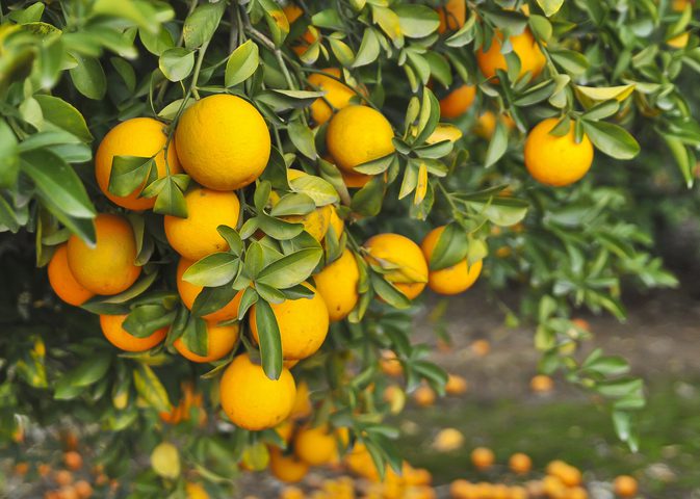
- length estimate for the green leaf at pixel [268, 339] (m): 0.07
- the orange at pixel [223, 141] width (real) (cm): 8
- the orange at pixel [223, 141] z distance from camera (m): 0.94
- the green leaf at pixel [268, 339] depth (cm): 96
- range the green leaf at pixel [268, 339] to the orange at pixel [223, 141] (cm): 16
